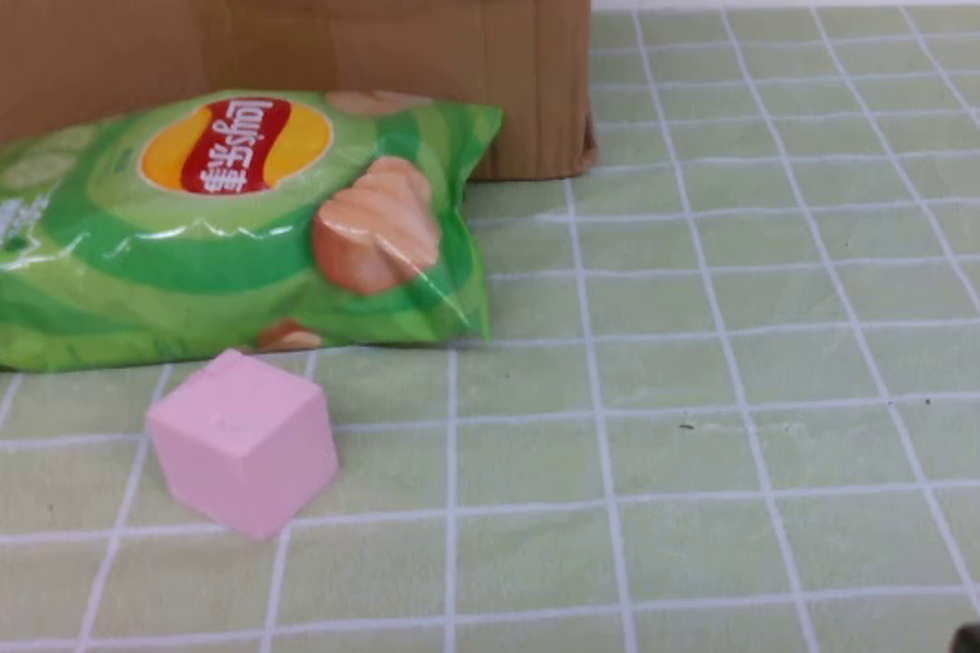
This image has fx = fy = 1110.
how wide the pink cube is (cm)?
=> 5.5
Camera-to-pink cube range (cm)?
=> 31.3
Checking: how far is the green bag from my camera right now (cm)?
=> 35.7
